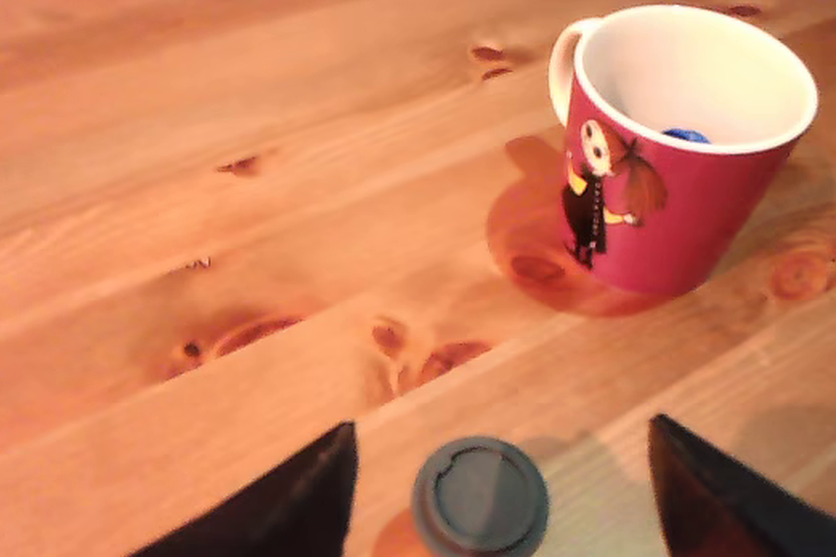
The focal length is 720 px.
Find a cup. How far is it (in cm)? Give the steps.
Position in the image: (653, 203)
Edges: (571, 252), (726, 16)
Size in the image = sqrt((726 - 571)^2 + (252 - 16)^2) = 282 px
Actual size ≈ 10.5 cm
Depth = focal length * actual size / size in the image = 720 * 10.5 / 282 = 26.8 cm
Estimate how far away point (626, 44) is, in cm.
27.4
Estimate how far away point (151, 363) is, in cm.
25.4
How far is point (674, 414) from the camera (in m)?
0.26
